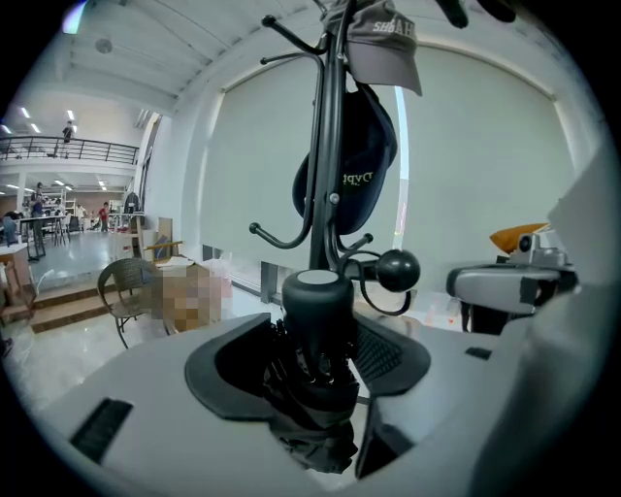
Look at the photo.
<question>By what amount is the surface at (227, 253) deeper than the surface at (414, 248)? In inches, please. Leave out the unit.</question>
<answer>26.7</answer>
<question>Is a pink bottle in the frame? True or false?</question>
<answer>false</answer>
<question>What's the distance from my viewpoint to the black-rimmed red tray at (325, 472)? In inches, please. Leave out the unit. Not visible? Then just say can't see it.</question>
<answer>can't see it</answer>
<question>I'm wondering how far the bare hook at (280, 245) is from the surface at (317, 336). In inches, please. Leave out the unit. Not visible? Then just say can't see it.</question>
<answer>6.7</answer>
